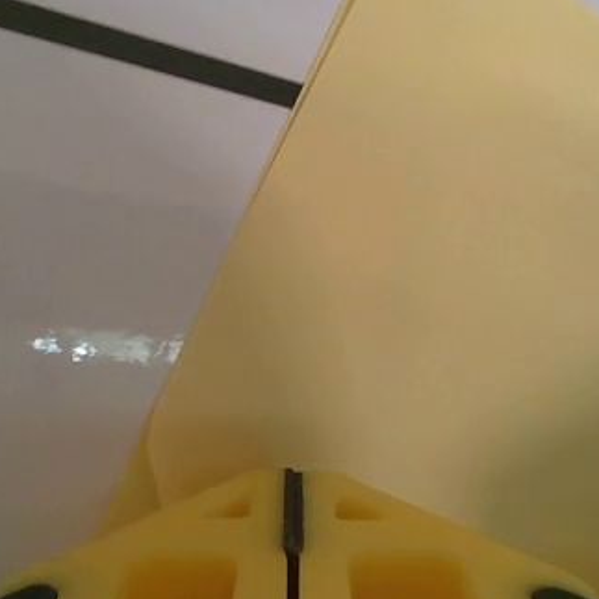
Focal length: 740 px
need to line up on the pale yellow paper at [479, 295], how much each way
Answer in cm. No need to be exact.
right: 3, up: 1
Would the pale yellow paper at [479, 295] remain out ahead of the end effector after it moves 6 centimetres forward? True or false?
False.
